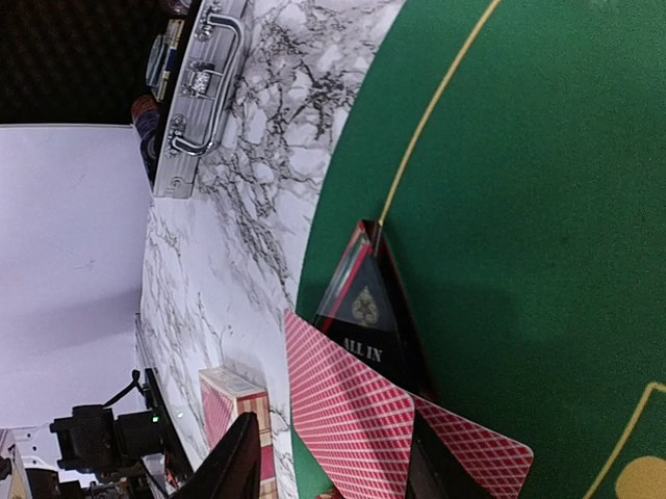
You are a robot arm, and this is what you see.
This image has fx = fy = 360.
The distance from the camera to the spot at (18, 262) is 40.1 cm.
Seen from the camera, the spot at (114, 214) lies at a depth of 47.7 cm.
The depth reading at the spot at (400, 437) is 8.9 cm.
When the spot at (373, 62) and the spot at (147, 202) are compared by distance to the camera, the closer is the spot at (373, 62).
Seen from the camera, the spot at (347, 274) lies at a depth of 12.7 cm.
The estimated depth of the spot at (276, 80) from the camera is 18.4 cm.
